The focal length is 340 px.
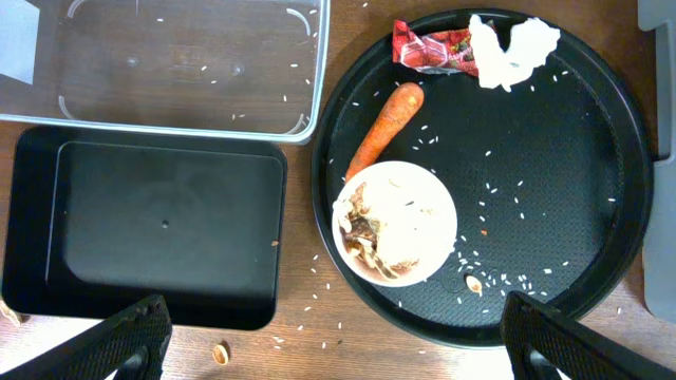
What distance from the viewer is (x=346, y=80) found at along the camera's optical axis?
367 mm

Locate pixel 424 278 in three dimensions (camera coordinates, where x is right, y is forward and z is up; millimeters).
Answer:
(84, 340, -86)

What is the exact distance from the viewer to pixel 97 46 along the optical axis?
382 millimetres

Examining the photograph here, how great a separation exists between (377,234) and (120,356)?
0.285 m

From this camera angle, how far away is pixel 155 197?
1.238 feet

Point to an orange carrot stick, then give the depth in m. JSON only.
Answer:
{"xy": [382, 130], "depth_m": 0.356}

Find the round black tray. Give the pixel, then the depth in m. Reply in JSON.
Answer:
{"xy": [570, 158], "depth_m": 0.378}

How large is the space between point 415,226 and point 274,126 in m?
0.187

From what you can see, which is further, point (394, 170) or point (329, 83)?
point (329, 83)

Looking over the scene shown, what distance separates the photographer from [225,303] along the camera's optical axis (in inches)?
14.76

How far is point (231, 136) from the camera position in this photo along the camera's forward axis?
11.00 inches

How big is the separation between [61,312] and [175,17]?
1.125 ft

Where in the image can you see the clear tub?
(181, 68)

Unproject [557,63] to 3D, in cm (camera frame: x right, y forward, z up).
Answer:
(24.4, 38.0, 14.2)

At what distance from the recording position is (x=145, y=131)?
296mm

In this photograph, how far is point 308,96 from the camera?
1.248ft

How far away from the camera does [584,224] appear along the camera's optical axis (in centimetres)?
37.6

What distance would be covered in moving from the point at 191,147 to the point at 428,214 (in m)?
0.266

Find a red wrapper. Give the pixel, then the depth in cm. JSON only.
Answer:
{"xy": [432, 48], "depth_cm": 36.0}

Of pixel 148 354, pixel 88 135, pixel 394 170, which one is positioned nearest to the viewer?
pixel 148 354

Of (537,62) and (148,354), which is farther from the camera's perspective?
(537,62)
